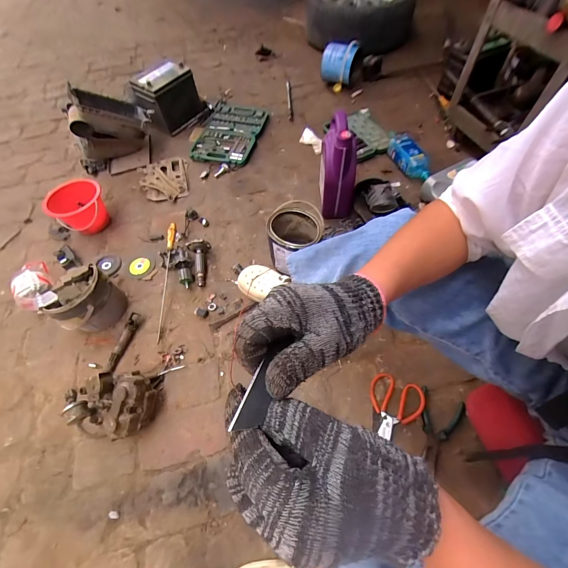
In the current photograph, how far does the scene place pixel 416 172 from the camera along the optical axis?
1100mm

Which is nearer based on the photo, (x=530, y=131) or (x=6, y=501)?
(x=530, y=131)

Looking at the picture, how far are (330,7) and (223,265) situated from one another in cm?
141.3

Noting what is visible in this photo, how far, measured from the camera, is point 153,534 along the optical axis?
2.037 feet

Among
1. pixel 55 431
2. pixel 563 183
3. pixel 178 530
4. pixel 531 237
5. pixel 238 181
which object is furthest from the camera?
pixel 238 181

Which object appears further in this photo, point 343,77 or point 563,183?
point 343,77

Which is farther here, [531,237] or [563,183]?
[531,237]

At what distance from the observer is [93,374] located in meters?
0.81

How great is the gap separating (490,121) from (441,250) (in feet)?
3.48

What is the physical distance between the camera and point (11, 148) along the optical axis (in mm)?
1277

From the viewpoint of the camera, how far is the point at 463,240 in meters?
0.34

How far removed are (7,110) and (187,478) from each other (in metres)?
1.84

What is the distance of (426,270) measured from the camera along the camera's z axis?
12.71 inches

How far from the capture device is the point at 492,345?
42.8 cm

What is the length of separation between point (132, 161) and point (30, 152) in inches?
19.56

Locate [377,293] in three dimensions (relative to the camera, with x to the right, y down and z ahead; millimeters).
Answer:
(80, 8, 253)

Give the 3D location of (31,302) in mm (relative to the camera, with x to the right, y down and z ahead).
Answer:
(-741, 55, 873)

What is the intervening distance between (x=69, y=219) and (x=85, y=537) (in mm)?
863

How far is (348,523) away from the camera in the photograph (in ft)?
0.49

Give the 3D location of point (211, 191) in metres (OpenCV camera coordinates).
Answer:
(-0.272, -0.345, 1.111)

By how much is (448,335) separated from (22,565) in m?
0.93

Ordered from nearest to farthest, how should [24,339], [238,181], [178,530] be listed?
[178,530]
[24,339]
[238,181]

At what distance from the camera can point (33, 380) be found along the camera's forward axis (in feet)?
2.61
